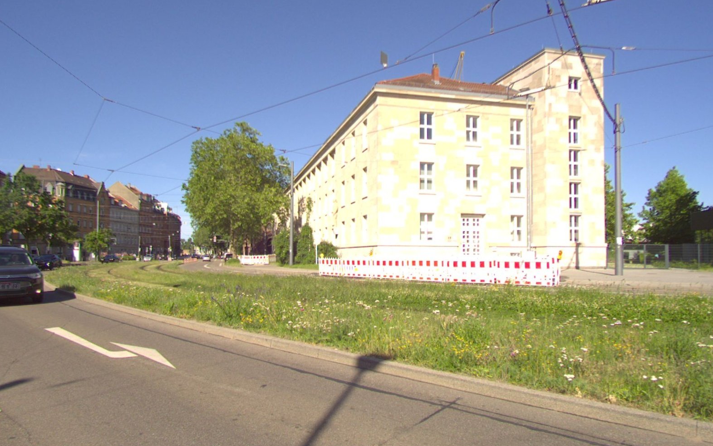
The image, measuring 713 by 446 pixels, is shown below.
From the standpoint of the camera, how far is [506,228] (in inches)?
1339

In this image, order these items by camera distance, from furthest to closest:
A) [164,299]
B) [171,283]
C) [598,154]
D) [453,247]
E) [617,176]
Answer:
[598,154] > [453,247] > [617,176] > [171,283] > [164,299]

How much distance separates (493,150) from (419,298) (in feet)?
82.8

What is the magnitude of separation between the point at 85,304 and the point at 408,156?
77.5 feet

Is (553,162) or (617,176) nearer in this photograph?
(617,176)

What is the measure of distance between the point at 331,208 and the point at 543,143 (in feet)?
67.3

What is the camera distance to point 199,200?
4989 cm

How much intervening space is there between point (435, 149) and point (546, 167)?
26.8ft

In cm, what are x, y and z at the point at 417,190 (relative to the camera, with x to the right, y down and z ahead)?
(423, -220, 3219)

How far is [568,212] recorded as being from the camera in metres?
33.8

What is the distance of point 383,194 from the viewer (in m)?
31.4

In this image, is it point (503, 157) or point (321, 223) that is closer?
point (503, 157)

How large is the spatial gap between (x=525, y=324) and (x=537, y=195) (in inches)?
1128

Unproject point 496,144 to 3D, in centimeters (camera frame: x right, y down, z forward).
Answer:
(1022, -559, 3425)

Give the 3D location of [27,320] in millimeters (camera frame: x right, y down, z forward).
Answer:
(-7559, 2173, 9841)

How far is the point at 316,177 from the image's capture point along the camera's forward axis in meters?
52.7

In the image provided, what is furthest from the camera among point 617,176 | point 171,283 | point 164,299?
point 617,176

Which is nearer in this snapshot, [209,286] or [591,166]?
[209,286]

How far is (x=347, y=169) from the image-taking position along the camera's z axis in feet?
127

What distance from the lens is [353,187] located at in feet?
125

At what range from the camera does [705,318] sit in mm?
8229

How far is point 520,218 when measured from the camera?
3485 centimetres

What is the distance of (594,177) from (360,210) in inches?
681
